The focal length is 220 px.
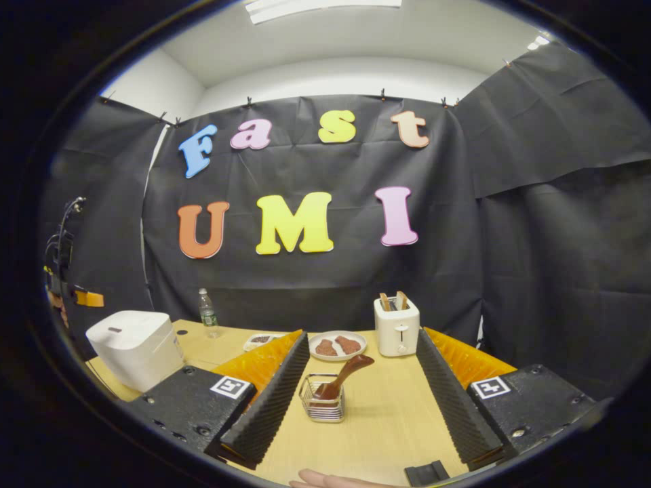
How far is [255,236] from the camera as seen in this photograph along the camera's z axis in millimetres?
974

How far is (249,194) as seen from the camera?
99.7 centimetres

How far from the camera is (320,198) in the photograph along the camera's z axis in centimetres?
98.0

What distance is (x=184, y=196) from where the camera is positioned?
0.95 metres

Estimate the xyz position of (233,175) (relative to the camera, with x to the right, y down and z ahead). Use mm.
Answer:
(-489, -397, 1009)

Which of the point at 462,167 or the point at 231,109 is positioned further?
the point at 231,109

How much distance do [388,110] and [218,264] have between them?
4.350 ft

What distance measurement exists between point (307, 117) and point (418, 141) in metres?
0.64

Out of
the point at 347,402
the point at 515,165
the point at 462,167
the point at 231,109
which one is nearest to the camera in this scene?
the point at 347,402

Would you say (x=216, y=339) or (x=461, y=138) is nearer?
(x=216, y=339)

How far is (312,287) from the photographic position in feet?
3.04

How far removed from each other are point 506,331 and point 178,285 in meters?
1.57

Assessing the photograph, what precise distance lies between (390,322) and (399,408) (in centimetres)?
27.6

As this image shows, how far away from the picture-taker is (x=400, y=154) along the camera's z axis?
3.163 ft

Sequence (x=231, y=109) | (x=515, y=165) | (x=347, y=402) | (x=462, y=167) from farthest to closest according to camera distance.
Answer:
(x=231, y=109)
(x=462, y=167)
(x=515, y=165)
(x=347, y=402)

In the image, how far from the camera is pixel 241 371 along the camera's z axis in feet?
0.28

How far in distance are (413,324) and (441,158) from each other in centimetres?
91.8

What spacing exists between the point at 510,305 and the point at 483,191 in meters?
0.61

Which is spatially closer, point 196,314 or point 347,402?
point 347,402

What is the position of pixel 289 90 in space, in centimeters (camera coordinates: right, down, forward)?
(-31.3, -118.6, 112.6)

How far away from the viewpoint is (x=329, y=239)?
0.95 m

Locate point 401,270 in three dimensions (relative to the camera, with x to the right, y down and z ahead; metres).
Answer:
(0.330, 0.130, 0.902)

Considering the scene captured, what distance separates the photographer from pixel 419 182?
2.997 ft
